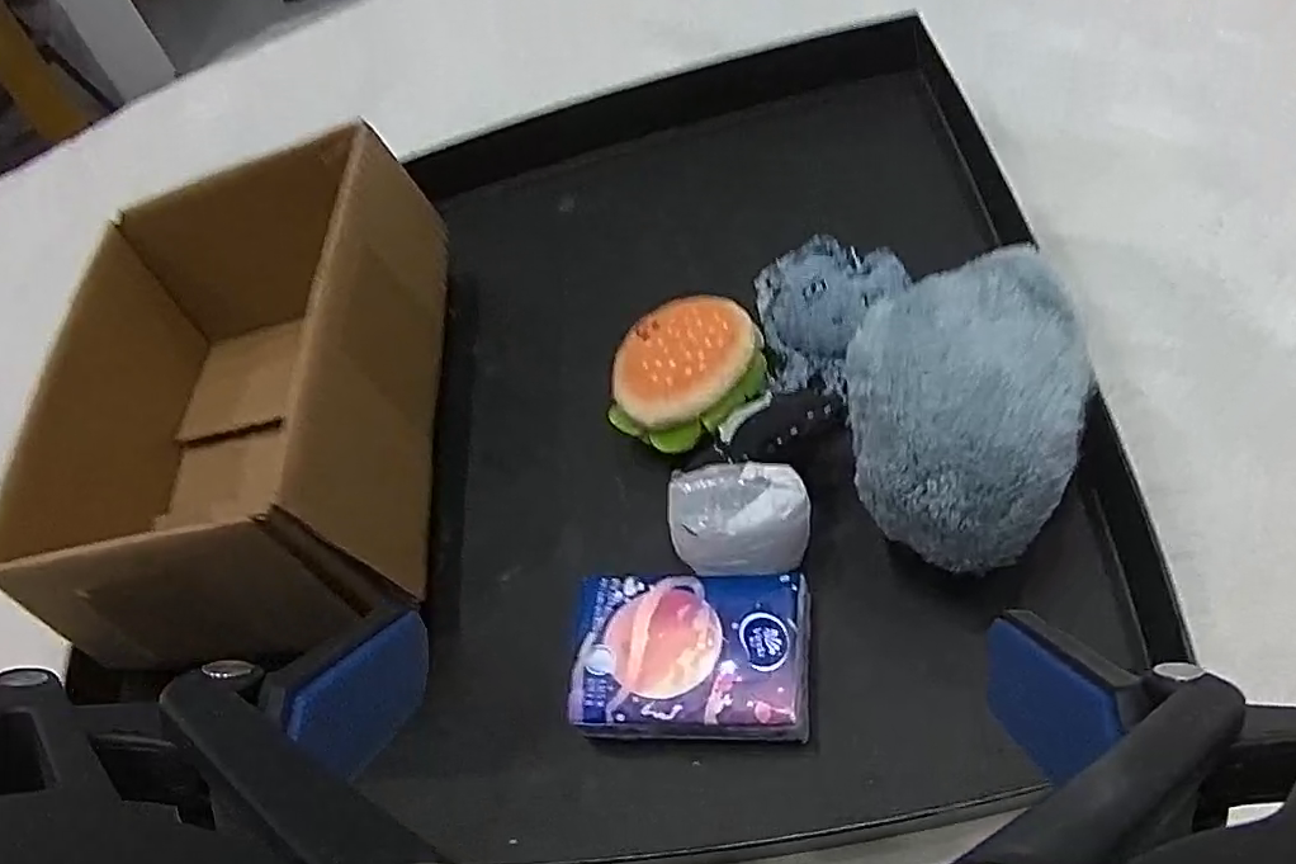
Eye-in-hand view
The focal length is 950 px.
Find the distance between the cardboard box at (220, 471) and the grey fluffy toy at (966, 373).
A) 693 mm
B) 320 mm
B) 320 mm
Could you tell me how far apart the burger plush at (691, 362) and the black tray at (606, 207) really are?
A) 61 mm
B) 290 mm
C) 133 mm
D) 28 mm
C) 133 mm
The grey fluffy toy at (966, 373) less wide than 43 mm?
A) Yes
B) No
B) No
